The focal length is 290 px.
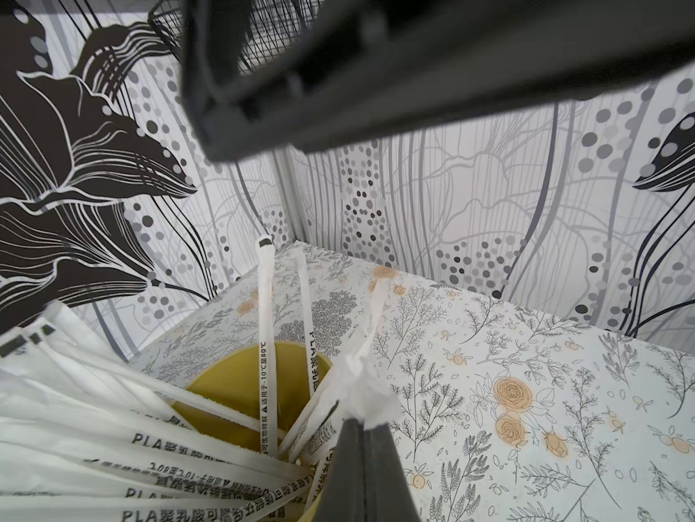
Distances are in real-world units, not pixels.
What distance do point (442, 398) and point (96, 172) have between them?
0.51 m

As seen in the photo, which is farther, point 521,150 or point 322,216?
point 322,216

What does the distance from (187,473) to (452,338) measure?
1.051 ft

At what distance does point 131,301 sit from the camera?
1.501 ft

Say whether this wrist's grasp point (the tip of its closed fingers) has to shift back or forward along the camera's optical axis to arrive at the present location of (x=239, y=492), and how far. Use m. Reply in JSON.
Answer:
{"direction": "forward", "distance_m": 0.073}

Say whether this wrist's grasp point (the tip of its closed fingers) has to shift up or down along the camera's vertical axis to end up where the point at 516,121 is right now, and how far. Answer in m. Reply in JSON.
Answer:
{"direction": "up", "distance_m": 0.213}

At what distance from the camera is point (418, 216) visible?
505mm

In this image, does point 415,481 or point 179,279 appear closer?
point 415,481

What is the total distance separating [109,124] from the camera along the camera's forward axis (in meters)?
0.40

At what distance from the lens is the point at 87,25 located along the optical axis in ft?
1.19

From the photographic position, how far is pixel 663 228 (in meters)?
0.32

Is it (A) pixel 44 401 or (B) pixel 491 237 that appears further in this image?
(B) pixel 491 237

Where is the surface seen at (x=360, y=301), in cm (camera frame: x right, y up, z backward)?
(2.2, -6.0, -46.6)

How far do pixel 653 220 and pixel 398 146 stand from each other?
1.082ft

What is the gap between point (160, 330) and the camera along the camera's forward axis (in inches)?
19.51

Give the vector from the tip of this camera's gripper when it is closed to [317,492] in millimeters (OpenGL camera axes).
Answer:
(-22, -76, -78)

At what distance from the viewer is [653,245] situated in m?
0.34

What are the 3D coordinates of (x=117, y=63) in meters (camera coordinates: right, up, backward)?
(-0.291, 0.235, -0.389)

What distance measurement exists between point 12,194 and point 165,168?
162 mm

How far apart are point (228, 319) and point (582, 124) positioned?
0.53 metres

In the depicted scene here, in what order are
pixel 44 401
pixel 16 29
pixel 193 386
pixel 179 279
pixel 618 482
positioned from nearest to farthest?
pixel 44 401
pixel 193 386
pixel 618 482
pixel 16 29
pixel 179 279

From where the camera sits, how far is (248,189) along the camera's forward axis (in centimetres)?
57.9

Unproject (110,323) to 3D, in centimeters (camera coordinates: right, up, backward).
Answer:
(-34.2, -8.5, -44.2)

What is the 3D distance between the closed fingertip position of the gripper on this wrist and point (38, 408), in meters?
0.14

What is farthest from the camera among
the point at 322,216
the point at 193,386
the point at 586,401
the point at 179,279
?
the point at 322,216

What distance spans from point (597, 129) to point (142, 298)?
25.30 inches

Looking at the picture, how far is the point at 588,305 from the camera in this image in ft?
1.35
